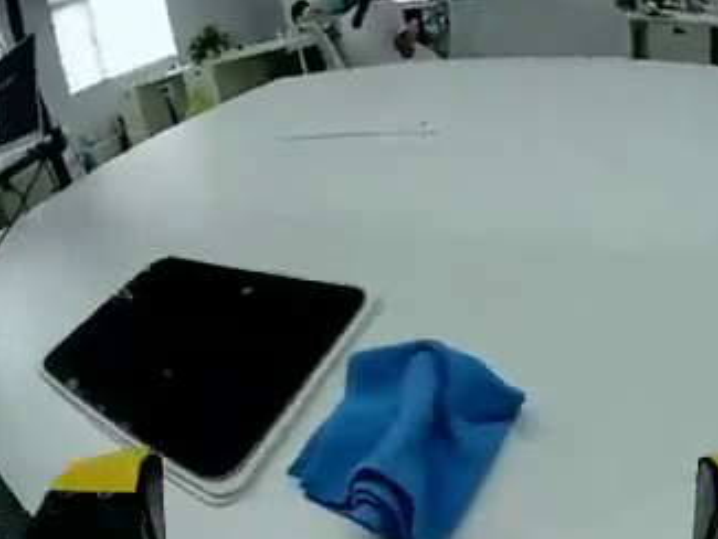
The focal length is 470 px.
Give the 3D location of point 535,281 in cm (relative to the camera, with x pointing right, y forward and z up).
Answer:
(11.1, 27.9, -0.8)

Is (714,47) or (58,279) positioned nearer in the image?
(58,279)

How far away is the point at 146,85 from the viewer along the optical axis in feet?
14.667

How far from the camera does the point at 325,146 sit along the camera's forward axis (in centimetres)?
58.3

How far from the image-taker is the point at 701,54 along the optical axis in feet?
6.919

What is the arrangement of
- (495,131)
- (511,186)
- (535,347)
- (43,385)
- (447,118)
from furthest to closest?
1. (447,118)
2. (495,131)
3. (511,186)
4. (43,385)
5. (535,347)

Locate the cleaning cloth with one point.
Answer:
(409, 436)

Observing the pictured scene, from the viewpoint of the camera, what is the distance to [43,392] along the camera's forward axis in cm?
27.0

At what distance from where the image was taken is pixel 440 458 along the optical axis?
167mm

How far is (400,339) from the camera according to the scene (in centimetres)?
26.0

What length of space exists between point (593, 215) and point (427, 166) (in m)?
0.188

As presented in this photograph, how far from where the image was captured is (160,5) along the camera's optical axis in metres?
4.426

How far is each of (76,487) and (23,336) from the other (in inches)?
13.64

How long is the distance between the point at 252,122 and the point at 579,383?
0.719 metres

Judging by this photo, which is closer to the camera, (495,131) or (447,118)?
(495,131)

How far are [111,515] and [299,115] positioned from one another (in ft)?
2.485

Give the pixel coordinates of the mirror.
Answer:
[208,361]

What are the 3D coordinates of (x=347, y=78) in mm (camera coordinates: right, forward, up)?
(-31, 994, 433)

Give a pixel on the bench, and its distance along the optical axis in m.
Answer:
(646, 268), 0.266 m

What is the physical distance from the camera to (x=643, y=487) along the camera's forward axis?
152 millimetres
